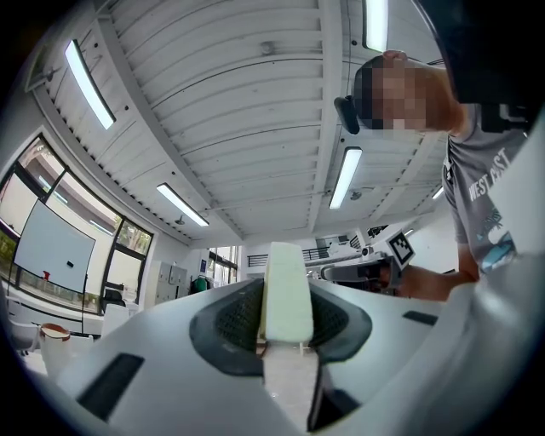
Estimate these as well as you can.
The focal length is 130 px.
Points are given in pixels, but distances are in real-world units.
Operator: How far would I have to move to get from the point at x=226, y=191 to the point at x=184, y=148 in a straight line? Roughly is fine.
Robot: 1.0 m
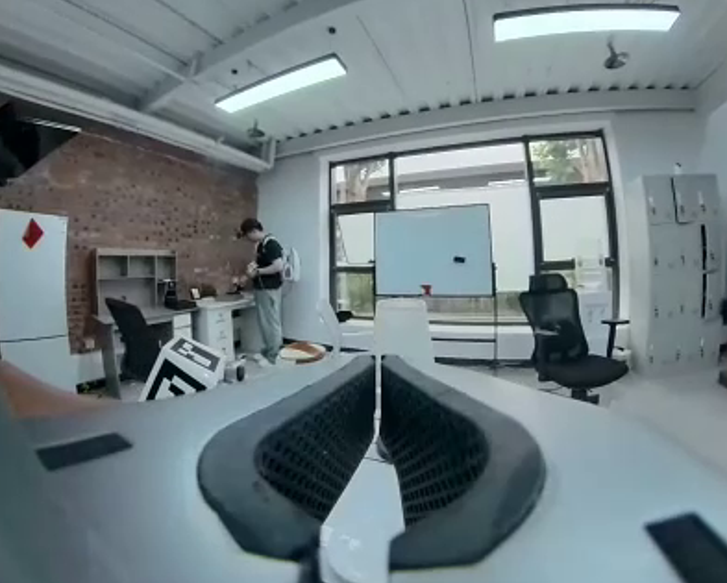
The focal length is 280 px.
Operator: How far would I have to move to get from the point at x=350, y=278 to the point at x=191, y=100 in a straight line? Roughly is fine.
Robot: 2.9 m
